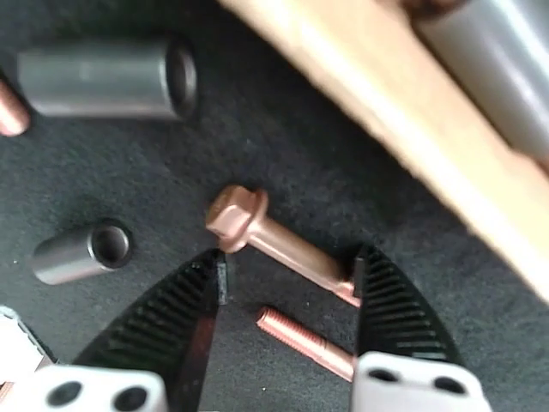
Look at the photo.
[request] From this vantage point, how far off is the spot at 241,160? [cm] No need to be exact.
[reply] 12 cm.
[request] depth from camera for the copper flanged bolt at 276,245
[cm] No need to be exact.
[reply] Somewhere near 13 cm.
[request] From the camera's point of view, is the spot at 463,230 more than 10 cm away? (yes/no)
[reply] yes
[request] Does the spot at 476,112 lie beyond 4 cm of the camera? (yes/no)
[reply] yes
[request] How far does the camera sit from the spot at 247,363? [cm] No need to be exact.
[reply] Roughly 20 cm from the viewpoint.
